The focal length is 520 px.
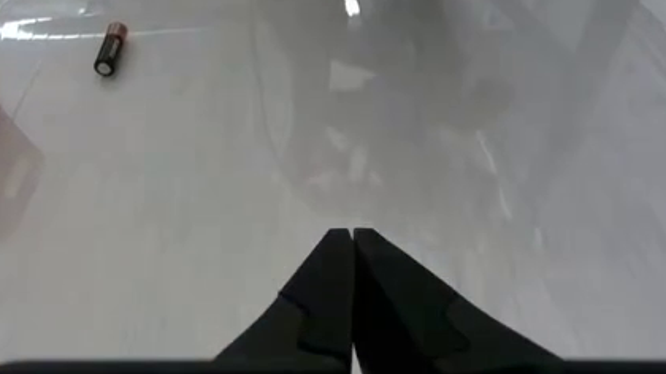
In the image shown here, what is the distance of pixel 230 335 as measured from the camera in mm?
214

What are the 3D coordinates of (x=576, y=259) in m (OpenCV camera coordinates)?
(0.109, 0.032, 0.238)

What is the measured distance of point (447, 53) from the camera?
0.34m

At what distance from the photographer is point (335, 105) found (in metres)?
0.31

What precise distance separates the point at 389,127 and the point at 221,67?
4.89 inches

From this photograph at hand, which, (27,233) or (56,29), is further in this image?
(56,29)

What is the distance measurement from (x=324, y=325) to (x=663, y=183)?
26.4 cm

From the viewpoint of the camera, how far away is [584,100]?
0.31 m

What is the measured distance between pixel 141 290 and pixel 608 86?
29.0 cm

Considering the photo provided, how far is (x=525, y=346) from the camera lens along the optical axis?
63 mm

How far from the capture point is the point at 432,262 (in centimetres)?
23.8

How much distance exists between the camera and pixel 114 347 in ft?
0.69

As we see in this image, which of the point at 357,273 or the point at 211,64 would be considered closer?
the point at 357,273

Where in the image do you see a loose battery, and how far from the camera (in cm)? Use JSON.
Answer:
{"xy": [110, 49], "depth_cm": 33.4}

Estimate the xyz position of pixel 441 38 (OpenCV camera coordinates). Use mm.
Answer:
(74, -102, 355)

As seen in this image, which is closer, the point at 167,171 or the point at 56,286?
the point at 56,286

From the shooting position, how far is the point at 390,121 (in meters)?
0.30

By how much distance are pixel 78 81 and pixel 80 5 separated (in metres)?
0.11
